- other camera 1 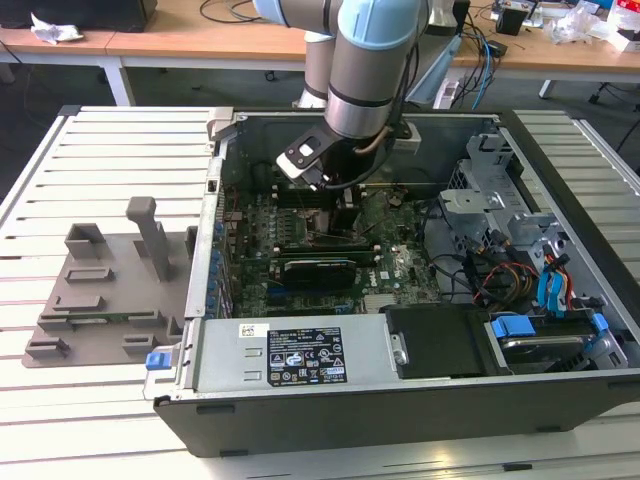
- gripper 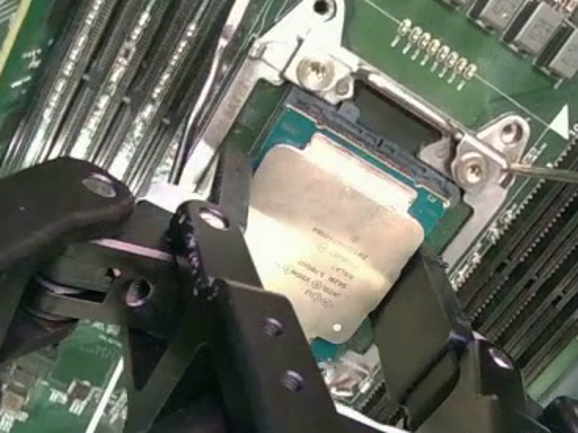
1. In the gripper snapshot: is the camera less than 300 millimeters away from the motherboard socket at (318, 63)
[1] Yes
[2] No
1
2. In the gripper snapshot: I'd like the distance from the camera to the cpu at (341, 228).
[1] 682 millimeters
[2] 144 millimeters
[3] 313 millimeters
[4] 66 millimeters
2
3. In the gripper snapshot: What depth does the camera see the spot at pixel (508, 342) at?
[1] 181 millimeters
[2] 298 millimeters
1
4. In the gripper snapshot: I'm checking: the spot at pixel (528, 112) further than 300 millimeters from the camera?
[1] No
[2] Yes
1
